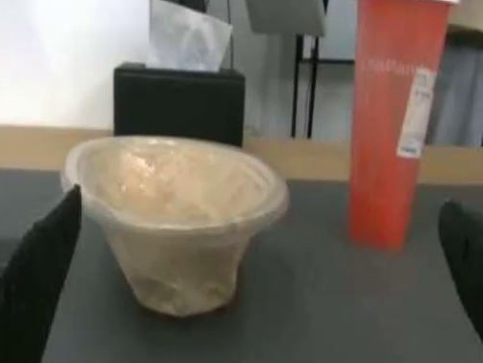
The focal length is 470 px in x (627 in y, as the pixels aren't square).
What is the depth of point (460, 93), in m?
1.263
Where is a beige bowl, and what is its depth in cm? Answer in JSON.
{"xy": [174, 202], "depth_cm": 39.7}
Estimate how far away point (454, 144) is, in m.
1.307
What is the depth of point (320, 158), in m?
0.743
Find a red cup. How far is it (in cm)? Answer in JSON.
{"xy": [406, 1], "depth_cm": 37.8}
